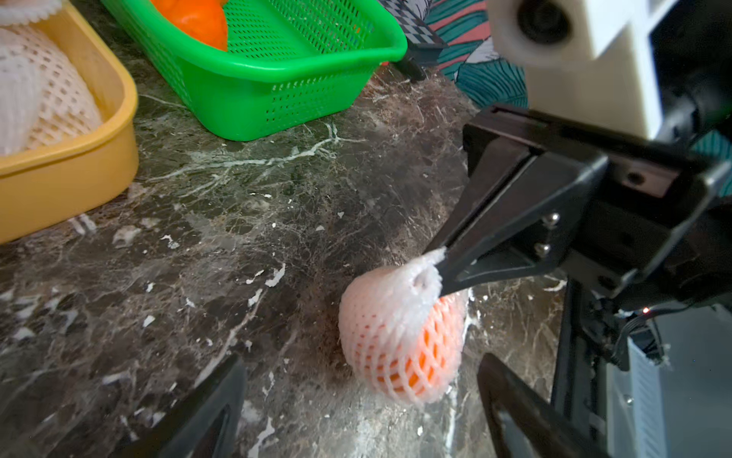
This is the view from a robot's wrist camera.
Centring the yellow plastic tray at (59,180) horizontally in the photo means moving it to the right.
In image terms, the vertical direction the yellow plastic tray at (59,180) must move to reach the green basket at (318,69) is up.
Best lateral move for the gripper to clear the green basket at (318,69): right.
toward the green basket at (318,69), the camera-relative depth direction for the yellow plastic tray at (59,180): farther
